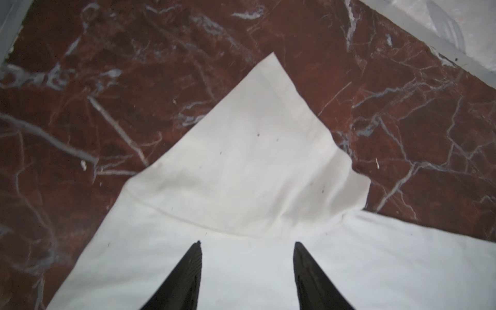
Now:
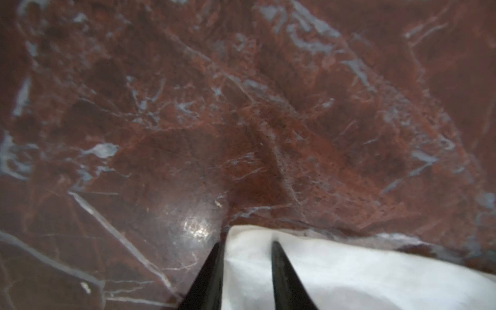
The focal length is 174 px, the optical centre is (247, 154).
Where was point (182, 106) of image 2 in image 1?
[157, 53]
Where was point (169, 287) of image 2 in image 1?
[143, 159]
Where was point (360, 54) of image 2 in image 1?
[231, 36]
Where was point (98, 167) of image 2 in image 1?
[108, 82]
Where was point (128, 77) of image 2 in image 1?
[132, 39]
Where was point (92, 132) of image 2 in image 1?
[108, 64]
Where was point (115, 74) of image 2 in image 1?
[126, 38]
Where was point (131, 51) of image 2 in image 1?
[135, 29]
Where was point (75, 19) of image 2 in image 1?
[110, 15]
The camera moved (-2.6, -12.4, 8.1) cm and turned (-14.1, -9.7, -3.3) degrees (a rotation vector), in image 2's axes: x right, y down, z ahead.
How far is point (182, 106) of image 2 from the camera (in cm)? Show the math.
Same point in image 1: (157, 53)
Lens distortion: small, but non-square pixels can throw off triangulation
Depth ≈ 8.1 cm
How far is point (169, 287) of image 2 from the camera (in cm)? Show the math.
Same point in image 1: (143, 159)
Lens distortion: small, but non-square pixels can throw off triangulation
Depth ≈ 10.8 cm
